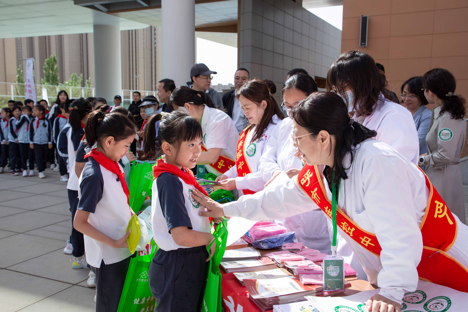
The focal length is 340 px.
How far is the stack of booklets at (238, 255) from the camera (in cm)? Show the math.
Edges: (222, 257), (260, 253)
True size ≈ 20.3 cm
Apparent size = √((260 − 222)² + (257 − 253)²) = 38 px
Distance = focal length × true size / apparent size = 340 × 20.3 / 38 = 181.6 cm
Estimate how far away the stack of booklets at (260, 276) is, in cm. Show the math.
Edges: (237, 279), (287, 274)
True size ≈ 23.4 cm
Apparent size = √((287 − 237)² + (279 − 274)²) = 50 px
Distance = focal length × true size / apparent size = 340 × 23.4 / 50 = 159.1 cm
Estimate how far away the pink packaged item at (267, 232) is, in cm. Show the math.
Edges: (244, 239), (284, 227)
True size ≈ 25.0 cm
Apparent size = √((284 − 244)² + (239 − 227)²) = 42 px
Distance = focal length × true size / apparent size = 340 × 25.0 / 42 = 202.4 cm
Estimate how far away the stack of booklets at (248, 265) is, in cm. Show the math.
Edges: (223, 268), (274, 262)
True size ≈ 25.8 cm
Apparent size = √((274 − 223)² + (268 − 262)²) = 51 px
Distance = focal length × true size / apparent size = 340 × 25.8 / 51 = 172.0 cm
